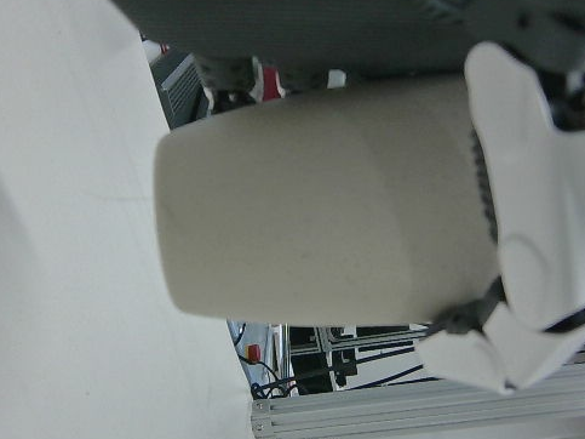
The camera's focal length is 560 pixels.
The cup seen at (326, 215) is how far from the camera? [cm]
11.4 cm
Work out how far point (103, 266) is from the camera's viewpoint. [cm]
38.4 cm
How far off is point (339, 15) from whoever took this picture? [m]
0.084 m
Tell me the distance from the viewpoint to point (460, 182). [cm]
10.9 cm
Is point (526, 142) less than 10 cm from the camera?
yes
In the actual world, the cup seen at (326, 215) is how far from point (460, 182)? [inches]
1.1 in
